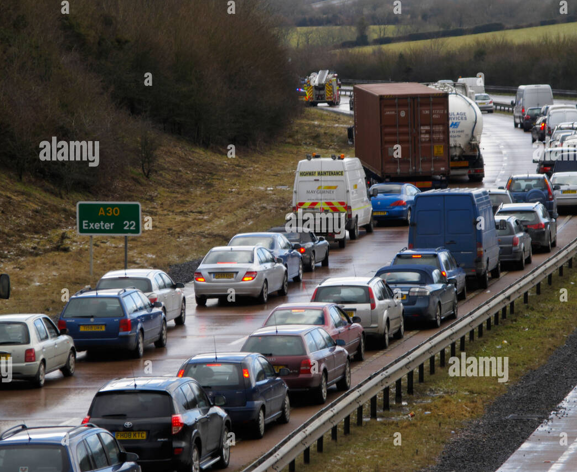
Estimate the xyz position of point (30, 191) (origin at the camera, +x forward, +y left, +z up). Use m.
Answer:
(43.60, 9.67, 1.68)

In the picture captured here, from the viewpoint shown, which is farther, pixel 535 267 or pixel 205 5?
pixel 205 5

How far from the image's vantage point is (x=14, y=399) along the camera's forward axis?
19.8 metres

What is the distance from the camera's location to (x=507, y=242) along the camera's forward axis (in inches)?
1269

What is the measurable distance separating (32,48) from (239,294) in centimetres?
2516

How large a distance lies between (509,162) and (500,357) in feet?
128

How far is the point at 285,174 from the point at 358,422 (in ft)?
146

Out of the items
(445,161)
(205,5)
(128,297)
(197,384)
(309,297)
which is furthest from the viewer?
(205,5)

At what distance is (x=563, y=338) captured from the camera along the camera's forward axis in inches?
989

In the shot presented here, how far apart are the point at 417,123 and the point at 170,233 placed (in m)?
11.2

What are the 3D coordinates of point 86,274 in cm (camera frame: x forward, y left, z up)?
(3344, 582, -110)

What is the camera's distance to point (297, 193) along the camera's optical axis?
125 feet

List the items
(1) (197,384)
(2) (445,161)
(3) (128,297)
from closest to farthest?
(1) (197,384), (3) (128,297), (2) (445,161)

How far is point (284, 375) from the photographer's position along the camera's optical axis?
1793cm

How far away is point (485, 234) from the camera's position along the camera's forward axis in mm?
29566

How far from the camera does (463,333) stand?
22889mm

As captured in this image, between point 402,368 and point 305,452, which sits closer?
point 305,452

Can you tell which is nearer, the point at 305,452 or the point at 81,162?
the point at 305,452

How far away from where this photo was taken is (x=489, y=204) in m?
30.5

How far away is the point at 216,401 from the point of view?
14.8m

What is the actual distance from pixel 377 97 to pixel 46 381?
27.6 metres

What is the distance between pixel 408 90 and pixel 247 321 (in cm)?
2361

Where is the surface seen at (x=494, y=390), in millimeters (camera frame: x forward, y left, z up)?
(20374, -3646, -2748)
